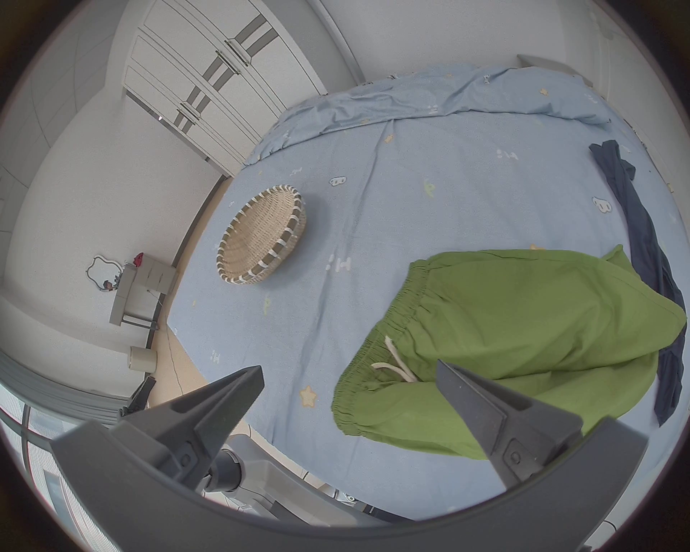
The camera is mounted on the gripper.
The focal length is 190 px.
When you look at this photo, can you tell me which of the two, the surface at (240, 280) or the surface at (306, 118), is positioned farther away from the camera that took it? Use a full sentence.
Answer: Between the surface at (240, 280) and the surface at (306, 118), the one lying at greater depth is the surface at (306, 118).
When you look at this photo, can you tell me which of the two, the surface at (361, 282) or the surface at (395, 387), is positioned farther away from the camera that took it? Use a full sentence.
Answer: Between the surface at (361, 282) and the surface at (395, 387), the one lying at greater depth is the surface at (361, 282).
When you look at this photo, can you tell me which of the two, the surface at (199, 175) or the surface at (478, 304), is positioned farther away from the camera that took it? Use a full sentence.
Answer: Between the surface at (199, 175) and the surface at (478, 304), the one lying at greater depth is the surface at (199, 175).
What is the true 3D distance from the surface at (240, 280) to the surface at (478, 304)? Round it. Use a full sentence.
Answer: The 3D distance between the surface at (240, 280) and the surface at (478, 304) comes to 40 centimeters.
